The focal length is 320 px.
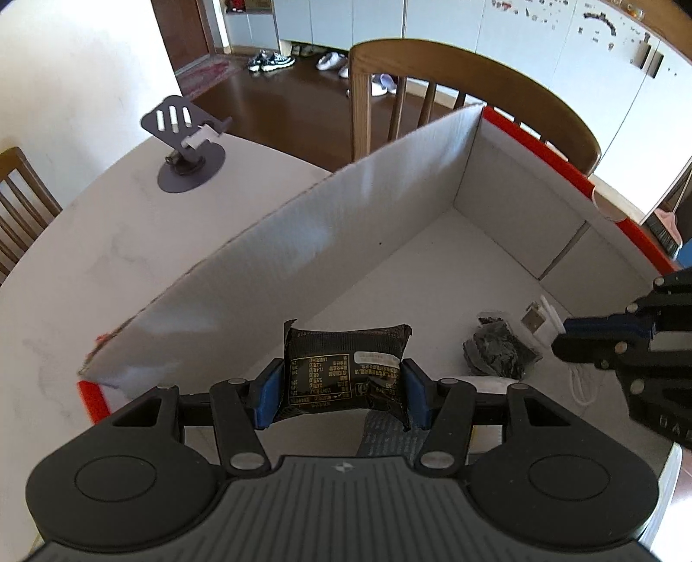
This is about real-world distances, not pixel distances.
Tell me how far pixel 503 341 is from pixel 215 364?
174 millimetres

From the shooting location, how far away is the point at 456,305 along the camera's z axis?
0.22 m

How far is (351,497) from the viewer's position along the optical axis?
0.162 ft

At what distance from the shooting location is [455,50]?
39.5 cm

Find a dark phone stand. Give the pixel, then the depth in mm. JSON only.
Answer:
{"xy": [186, 147], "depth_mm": 259}

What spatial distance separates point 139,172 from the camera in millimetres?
314

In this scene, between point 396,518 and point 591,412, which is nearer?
point 396,518

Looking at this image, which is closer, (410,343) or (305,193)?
(305,193)

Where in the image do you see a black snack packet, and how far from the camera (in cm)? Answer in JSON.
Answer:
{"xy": [344, 368], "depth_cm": 11.6}

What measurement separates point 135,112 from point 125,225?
0.83 metres

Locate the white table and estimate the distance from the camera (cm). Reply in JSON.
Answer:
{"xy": [87, 260], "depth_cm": 25.9}

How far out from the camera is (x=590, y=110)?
1019mm

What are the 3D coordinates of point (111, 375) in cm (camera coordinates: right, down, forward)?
(-10.1, 3.8, 11.2)

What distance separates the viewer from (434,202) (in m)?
0.23

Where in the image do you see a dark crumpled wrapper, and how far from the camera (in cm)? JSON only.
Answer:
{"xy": [498, 350], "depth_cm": 18.2}

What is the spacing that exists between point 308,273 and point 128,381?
0.366 feet

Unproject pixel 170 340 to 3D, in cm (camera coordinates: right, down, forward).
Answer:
(-7.9, 2.4, 13.1)

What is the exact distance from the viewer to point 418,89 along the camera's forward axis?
1.60m

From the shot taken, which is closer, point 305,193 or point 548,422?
point 548,422

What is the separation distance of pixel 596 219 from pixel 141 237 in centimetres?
37.2

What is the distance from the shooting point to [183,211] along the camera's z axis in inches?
11.05
